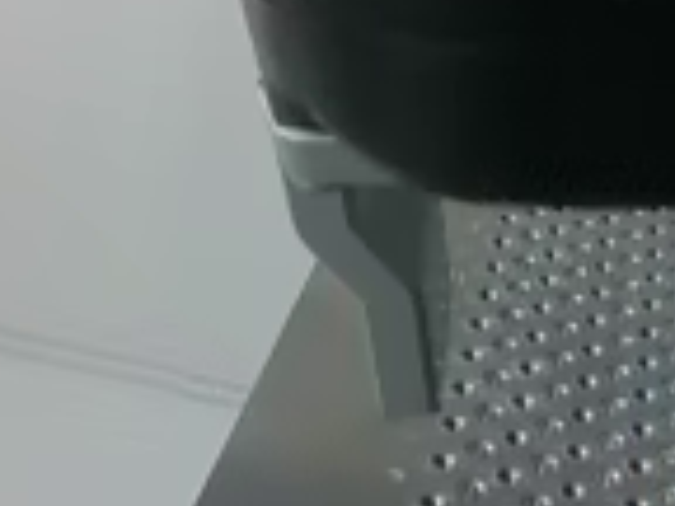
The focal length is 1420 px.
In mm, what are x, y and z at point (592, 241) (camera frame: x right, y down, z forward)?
(100, -5, 556)

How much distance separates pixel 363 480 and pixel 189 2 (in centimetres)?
93.8

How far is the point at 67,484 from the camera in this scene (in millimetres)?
1381

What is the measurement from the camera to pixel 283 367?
0.456 metres

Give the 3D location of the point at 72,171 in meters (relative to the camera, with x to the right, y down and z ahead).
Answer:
(-0.245, -0.076, 1.415)

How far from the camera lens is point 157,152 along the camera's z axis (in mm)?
1384

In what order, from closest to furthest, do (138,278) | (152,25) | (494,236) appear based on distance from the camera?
(494,236) < (152,25) < (138,278)

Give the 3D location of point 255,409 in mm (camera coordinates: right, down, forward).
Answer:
(-24, 47, 436)

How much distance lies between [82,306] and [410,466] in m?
1.108

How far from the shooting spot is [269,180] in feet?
4.506

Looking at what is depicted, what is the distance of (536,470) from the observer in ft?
1.402

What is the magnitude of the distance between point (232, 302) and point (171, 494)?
198 mm

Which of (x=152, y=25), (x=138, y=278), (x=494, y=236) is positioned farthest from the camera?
(x=138, y=278)

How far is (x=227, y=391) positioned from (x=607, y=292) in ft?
3.321

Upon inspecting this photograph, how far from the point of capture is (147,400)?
150.7 cm

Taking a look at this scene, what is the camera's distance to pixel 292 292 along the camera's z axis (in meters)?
1.434

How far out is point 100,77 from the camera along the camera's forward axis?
1355 mm

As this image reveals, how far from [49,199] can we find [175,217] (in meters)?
0.121

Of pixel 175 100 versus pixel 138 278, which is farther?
pixel 138 278

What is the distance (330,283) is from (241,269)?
93.7 centimetres

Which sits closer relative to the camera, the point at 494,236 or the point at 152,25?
the point at 494,236

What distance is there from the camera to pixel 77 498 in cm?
136.6
